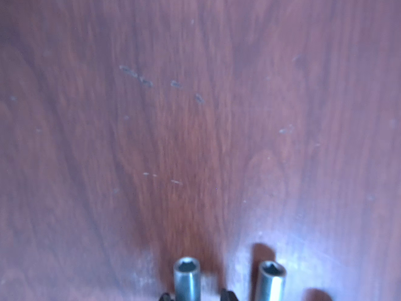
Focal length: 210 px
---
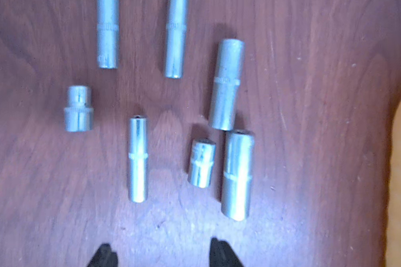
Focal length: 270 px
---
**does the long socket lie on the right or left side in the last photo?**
left

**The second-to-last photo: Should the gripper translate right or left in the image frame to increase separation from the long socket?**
left

